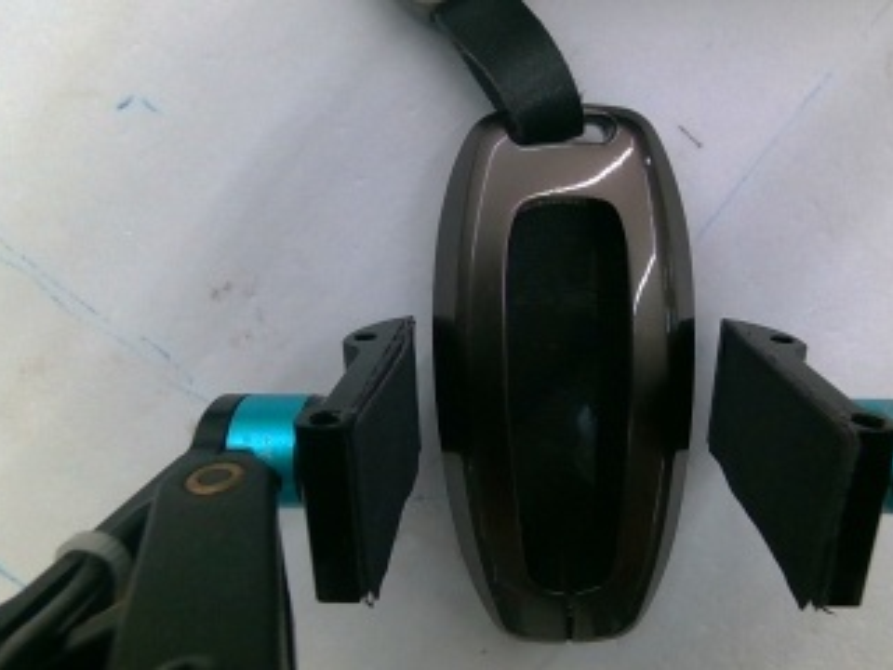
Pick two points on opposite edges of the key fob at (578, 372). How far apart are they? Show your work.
Real size ≈ 3.9 cm
Edges: (436, 372), (690, 372)
Size in pixels = 690 − 436 = 254 px
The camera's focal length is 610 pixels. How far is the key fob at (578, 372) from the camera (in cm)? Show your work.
Distance = focal length × real size ÷ size in pixels = 610 × 3.9 ÷ 254 = 9.4 cm
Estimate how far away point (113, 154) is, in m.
0.104
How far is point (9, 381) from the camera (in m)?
0.110
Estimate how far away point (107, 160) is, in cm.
10.4
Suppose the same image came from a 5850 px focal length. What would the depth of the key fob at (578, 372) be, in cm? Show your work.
Distance = focal length × real size ÷ size in pixels = 5850 × 3.9 ÷ 254 = 89.8 cm
